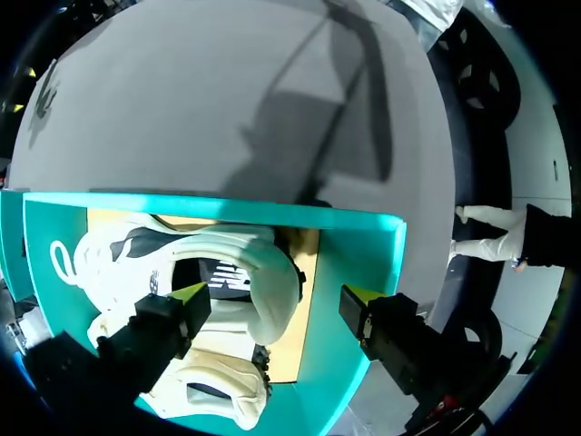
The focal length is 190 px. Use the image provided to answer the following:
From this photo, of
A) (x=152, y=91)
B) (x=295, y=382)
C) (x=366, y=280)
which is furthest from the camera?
(x=295, y=382)

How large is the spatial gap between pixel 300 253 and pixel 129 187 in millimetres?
245

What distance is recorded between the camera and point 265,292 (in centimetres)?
10.0

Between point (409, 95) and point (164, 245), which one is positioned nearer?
point (164, 245)

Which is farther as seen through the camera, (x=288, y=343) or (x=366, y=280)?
(x=288, y=343)

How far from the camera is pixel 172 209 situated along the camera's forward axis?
0.246ft

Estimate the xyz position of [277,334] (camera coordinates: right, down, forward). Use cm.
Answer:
(-0.4, 6.6, 9.4)

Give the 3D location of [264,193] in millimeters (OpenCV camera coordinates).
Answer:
(-23, -28, 219)

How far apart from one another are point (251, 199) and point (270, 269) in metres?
0.117

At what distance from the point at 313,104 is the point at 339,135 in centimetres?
5.5

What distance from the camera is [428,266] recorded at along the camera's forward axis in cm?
25.9

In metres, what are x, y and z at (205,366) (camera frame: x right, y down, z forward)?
(-0.084, 0.159, 0.147)

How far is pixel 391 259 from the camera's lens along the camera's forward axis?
0.295 ft

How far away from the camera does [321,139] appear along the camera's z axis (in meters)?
0.224

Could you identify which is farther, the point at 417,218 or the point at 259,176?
the point at 417,218

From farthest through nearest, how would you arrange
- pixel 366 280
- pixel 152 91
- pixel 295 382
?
pixel 295 382, pixel 152 91, pixel 366 280

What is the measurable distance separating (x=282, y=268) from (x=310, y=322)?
14.0cm

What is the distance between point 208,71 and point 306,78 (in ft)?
0.462

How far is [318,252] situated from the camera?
22.2 cm

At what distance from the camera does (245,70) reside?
20.6cm

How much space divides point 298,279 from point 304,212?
0.248 ft

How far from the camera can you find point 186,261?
0.158 metres

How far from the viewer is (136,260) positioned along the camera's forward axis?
0.110m
